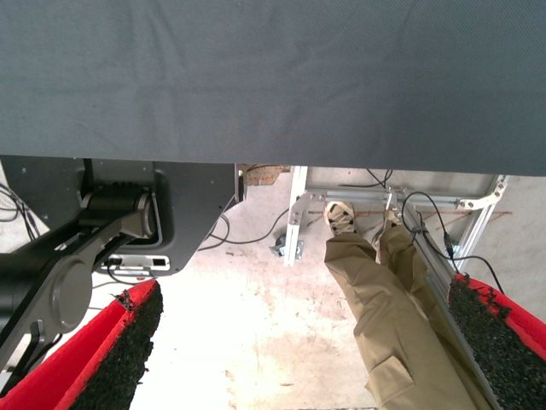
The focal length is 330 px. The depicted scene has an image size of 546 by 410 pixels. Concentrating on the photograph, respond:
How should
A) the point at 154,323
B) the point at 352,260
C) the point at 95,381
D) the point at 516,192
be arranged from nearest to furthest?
the point at 95,381, the point at 154,323, the point at 352,260, the point at 516,192

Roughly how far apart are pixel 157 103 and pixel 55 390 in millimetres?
200

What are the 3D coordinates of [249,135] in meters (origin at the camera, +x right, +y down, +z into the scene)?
(-0.021, -0.048, 0.242)

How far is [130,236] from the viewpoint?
2.863 ft

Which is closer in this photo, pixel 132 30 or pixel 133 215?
pixel 132 30

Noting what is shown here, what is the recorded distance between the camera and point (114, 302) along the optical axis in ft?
0.265

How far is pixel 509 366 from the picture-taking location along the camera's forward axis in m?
0.074

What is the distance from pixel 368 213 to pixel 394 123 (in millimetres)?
1209

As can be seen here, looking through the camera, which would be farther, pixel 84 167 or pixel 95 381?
pixel 84 167

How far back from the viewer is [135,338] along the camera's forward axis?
76 millimetres

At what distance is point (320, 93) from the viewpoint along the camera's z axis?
0.744 ft

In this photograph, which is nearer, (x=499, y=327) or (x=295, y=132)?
(x=499, y=327)

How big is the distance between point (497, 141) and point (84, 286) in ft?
2.097

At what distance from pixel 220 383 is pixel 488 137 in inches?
86.61

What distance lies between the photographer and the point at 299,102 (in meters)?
0.230

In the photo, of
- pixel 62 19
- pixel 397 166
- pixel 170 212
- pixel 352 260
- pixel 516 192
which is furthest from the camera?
pixel 516 192

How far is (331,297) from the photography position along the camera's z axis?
1683mm

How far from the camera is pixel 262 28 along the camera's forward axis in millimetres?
205

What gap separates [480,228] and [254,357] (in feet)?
4.553

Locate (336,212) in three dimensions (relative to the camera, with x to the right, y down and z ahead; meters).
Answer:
(0.238, 0.048, 1.336)

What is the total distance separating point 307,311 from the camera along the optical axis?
5.678 ft

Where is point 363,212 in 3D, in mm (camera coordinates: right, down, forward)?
(361, 50, 1393)

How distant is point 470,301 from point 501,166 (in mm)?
223
